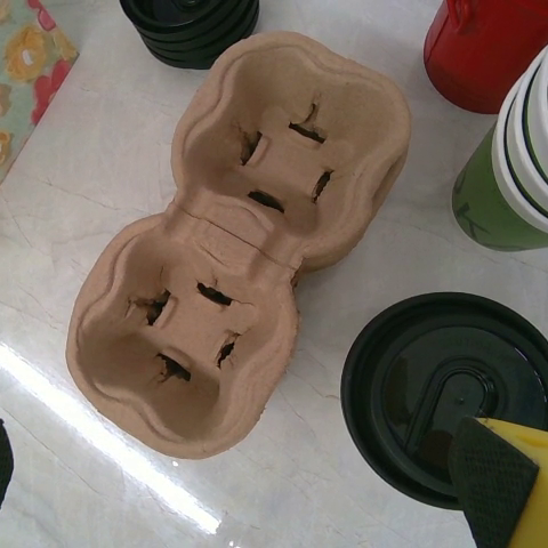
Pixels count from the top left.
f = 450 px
Claim one: the brown cup carrier sits left of the round black lid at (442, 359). Claim two: the brown cup carrier sits right of the round black lid. Which claim is true, the first claim or the second claim?
[a] the first claim
[b] the second claim
Answer: a
In the camera image, if the gripper moves a little to the right, is it moving toward or away from the round black lid?
[a] away from
[b] toward
Answer: b
